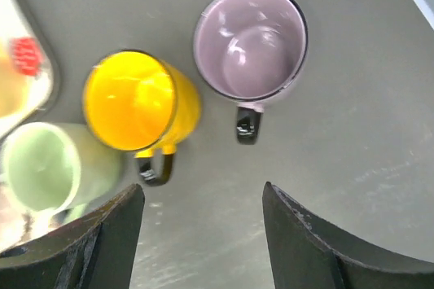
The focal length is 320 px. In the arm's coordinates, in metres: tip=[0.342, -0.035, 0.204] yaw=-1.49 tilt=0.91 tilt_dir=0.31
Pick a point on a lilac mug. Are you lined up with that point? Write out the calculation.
Lilac mug: at (250, 40)
Where the gripper would land, going straight down: (255, 167)
Offset right in the picture: about -0.005 m
Offset up in the picture: about 0.132 m
Picture right, in the arm's axes = (cos(yaw), sin(yaw)) = (cos(-1.49), sin(-1.49)) = (0.081, -0.997)
Picture up, in the arm's axes = (-sin(yaw), cos(yaw)) = (0.997, 0.081)
Move = offset right * picture right + offset up * picture up = -0.005 * (0.081, -0.997) + 0.132 * (0.997, 0.081) = (0.131, 0.016) m
New position = tip + move = (0.342, -0.035) + (0.131, 0.016) = (0.473, -0.019) m
Length of the move = sqrt(0.131^2 + 0.016^2) = 0.132 m
Lined up (within 0.02 m)? 0.132 >= 0.02, so no
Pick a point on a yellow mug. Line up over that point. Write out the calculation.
Yellow mug: at (136, 104)
Where the gripper would land, going straight down: (255, 167)
Offset right in the picture: about -0.132 m
Offset up in the picture: about 0.068 m
Picture right, in the arm's axes = (cos(yaw), sin(yaw)) = (cos(-1.49), sin(-1.49)) = (0.081, -0.997)
Picture up, in the arm's axes = (-sin(yaw), cos(yaw)) = (0.997, 0.081)
Move = offset right * picture right + offset up * picture up = -0.132 * (0.081, -0.997) + 0.068 * (0.997, 0.081) = (0.057, 0.137) m
New position = tip + move = (0.342, -0.035) + (0.057, 0.137) = (0.399, 0.102) m
Length of the move = sqrt(0.057^2 + 0.137^2) = 0.148 m
Already lined up (within 0.02 m)? 0.148 >= 0.02, so no
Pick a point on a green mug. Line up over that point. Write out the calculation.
Green mug: at (40, 169)
Where the gripper would land, going straight down: (255, 167)
Offset right in the picture: about -0.222 m
Offset up in the picture: about -0.005 m
Picture right, in the arm's axes = (cos(yaw), sin(yaw)) = (cos(-1.49), sin(-1.49)) = (0.081, -0.997)
Picture up, in the arm's axes = (-sin(yaw), cos(yaw)) = (0.997, 0.081)
Move = offset right * picture right + offset up * picture up = -0.222 * (0.081, -0.997) + (-0.005) * (0.997, 0.081) = (-0.023, 0.221) m
New position = tip + move = (0.342, -0.035) + (-0.023, 0.221) = (0.319, 0.186) m
Length of the move = sqrt((-0.023)^2 + 0.221^2) = 0.222 m
Already lined up (within 0.02 m)? 0.222 >= 0.02, so no
